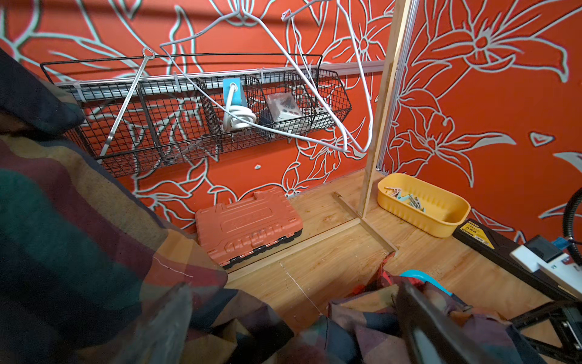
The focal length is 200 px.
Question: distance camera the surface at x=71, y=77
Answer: The depth is 37 cm.

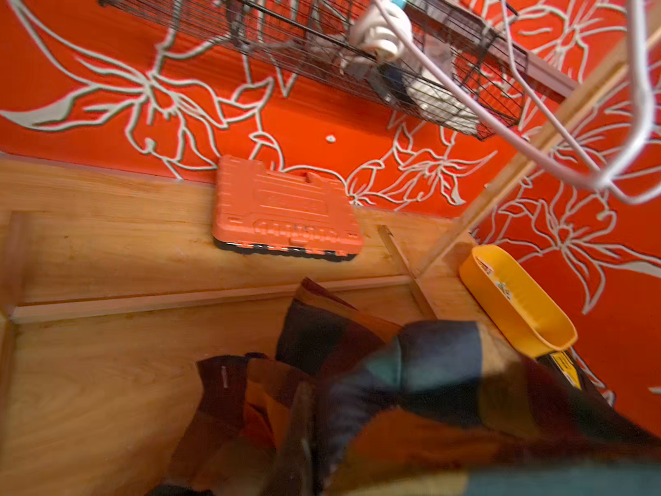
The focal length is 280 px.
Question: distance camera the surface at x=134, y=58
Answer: The depth is 38 cm.

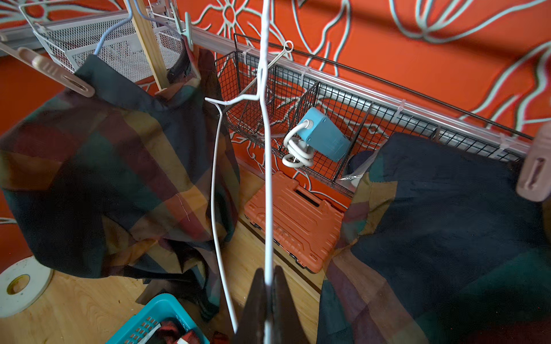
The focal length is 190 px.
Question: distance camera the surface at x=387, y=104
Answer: The depth is 34 cm.

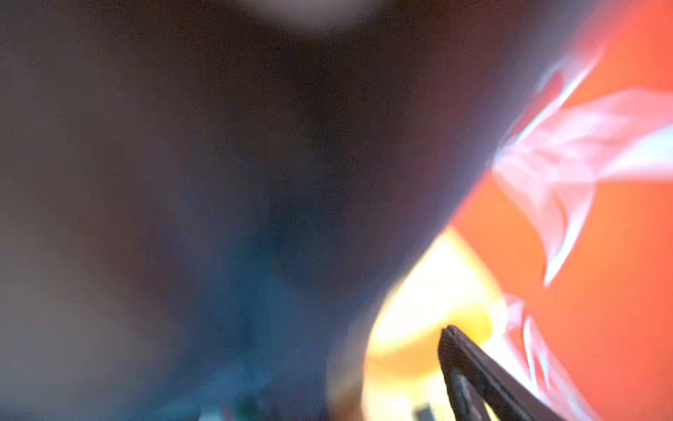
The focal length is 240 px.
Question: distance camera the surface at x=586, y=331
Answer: The depth is 26 cm.

